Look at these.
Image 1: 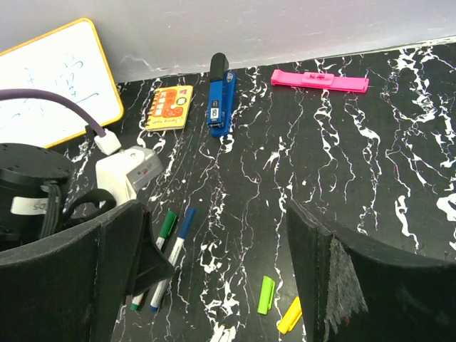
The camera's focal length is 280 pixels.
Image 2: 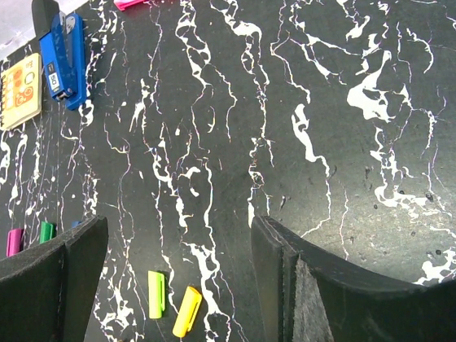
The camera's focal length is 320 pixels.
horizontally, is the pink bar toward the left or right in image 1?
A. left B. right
B.
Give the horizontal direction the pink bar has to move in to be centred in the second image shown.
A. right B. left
A.
